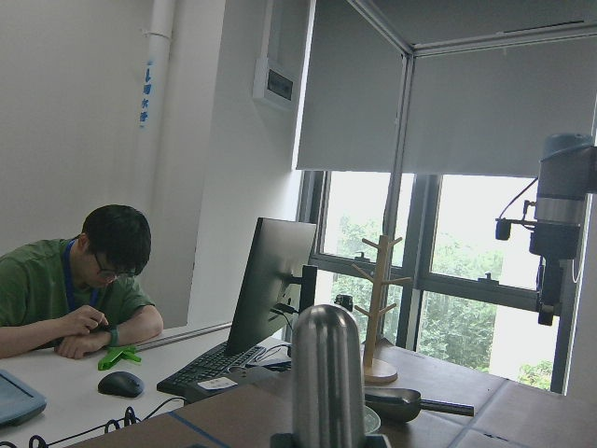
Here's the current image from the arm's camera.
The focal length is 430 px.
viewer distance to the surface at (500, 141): 2.32 m
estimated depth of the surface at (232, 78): 2.48 m
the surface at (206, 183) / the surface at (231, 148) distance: 0.28 m
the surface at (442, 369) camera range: 1.17 m
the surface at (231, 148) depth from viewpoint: 2.53 m
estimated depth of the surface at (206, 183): 2.39 m
